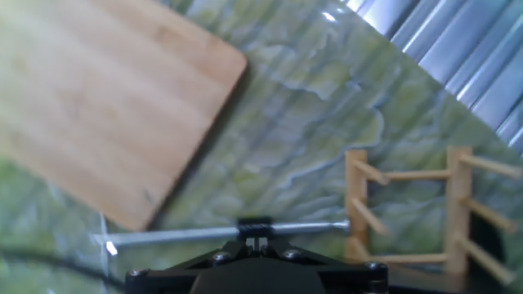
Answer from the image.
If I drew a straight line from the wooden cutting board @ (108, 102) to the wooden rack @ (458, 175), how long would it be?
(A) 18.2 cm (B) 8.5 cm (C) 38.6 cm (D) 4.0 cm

C

